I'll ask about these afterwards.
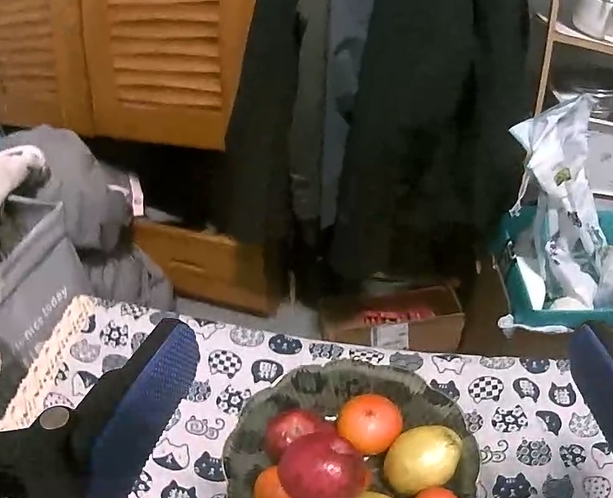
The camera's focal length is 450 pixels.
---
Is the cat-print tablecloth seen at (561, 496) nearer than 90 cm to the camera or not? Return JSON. {"result": true}
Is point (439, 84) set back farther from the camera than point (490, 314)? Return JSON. {"result": false}
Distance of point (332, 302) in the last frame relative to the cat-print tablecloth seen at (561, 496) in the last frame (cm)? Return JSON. {"result_cm": 67.1}
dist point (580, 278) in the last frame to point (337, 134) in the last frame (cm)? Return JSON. {"result_cm": 47.3}
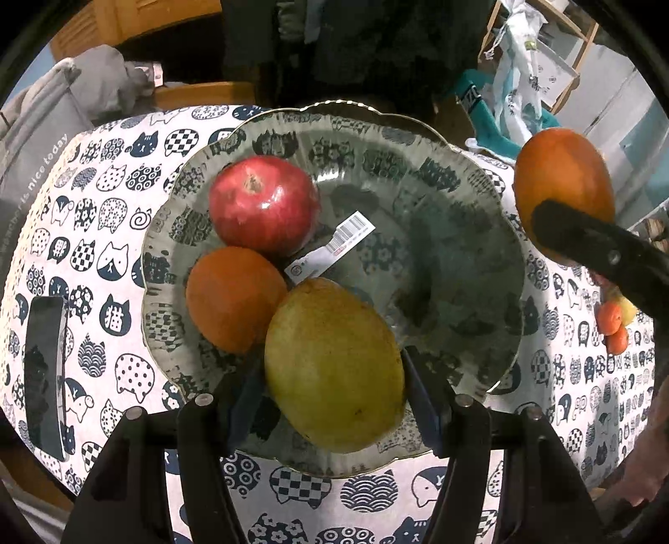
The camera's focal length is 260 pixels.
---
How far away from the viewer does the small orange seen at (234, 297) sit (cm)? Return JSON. {"result_cm": 12.1}
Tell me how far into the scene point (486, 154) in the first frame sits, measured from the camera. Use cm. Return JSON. {"result_cm": 66.2}
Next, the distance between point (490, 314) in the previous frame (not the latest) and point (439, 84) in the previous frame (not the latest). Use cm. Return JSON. {"result_cm": 42.7}
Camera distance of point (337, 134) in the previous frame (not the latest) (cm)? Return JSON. {"result_cm": 64.3}
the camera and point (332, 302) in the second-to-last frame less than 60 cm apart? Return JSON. {"result": false}
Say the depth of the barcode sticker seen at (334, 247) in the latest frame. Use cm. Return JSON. {"result_cm": 19.0}
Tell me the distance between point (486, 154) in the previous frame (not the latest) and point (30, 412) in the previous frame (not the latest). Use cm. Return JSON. {"result_cm": 74.6}
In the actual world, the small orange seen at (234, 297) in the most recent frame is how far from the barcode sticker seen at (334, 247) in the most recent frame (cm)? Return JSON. {"result_cm": 9.2}
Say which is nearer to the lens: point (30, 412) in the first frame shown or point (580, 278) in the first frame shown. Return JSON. {"result": "point (30, 412) in the first frame shown"}
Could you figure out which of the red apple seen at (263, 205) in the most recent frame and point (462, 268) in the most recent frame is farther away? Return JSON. {"result": "point (462, 268) in the most recent frame"}
